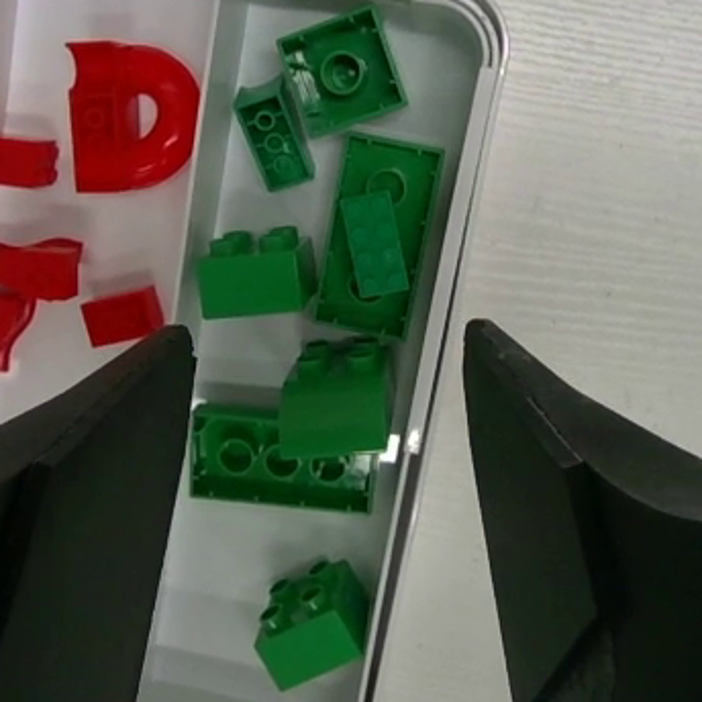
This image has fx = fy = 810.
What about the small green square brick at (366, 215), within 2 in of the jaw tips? no
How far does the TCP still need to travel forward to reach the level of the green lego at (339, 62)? roughly 12.3 cm
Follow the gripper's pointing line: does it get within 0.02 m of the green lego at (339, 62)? no
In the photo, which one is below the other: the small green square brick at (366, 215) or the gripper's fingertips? the gripper's fingertips
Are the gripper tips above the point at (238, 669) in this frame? yes
